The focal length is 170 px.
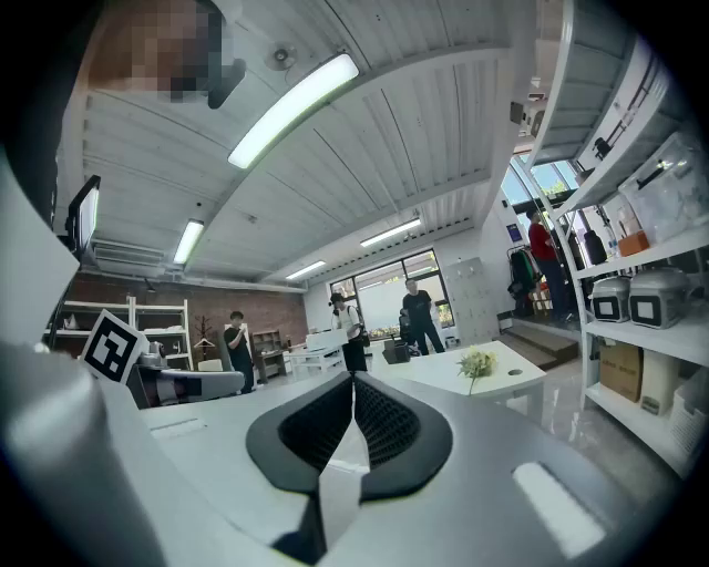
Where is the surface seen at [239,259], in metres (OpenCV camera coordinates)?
(-2.475, -0.623, 3.195)

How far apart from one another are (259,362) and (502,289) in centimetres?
609.7

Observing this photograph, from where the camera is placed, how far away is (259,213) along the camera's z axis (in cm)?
212.3

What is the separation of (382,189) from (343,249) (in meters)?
1.98

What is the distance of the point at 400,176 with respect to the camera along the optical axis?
80.14 inches

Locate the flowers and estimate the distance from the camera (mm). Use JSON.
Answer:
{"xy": [475, 362], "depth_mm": 551}

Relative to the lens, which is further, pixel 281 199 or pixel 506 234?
pixel 506 234

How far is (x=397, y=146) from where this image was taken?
1.55 metres

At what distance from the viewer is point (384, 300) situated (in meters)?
4.80

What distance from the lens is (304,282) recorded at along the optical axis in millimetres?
5347

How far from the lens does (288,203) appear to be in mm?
2115

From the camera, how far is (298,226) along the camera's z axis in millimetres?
2716

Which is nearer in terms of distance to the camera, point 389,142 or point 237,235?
point 389,142

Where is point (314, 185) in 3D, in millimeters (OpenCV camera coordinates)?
(-516, -1335, 1936)

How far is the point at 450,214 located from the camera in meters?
3.26

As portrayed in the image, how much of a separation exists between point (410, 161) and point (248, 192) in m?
2.08

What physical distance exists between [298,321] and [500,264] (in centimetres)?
594.5

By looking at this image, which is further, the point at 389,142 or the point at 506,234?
the point at 506,234
